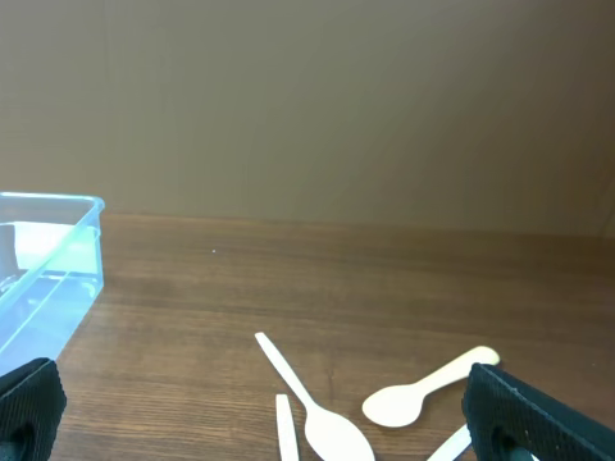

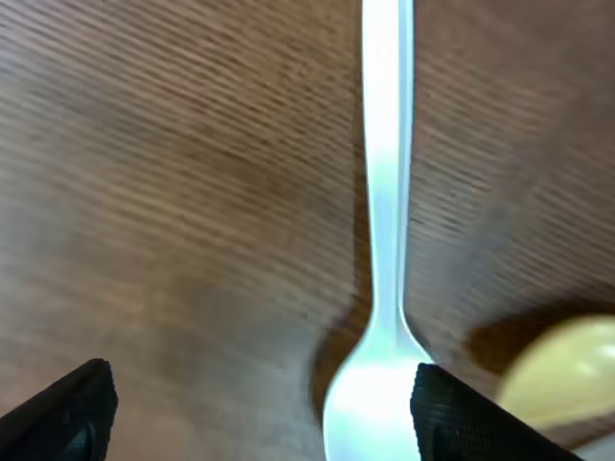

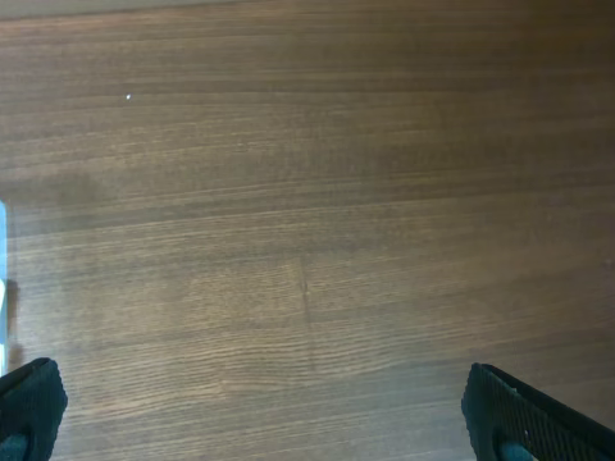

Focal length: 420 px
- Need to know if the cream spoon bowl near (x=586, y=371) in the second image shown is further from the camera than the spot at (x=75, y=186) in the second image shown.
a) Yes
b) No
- a
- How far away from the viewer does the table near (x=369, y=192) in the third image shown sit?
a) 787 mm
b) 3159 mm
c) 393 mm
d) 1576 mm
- c
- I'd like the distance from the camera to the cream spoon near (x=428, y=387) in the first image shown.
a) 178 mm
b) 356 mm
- b
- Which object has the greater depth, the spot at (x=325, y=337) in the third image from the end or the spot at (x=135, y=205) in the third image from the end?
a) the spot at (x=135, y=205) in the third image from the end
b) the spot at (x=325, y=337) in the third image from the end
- a
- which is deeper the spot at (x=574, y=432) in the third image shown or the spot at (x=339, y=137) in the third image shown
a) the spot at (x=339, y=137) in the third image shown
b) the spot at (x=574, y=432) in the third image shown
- a
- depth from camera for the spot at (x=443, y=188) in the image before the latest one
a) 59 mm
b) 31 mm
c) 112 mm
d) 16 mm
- c
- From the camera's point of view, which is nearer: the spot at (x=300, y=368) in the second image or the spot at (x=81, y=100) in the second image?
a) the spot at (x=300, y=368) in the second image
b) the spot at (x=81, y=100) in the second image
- b
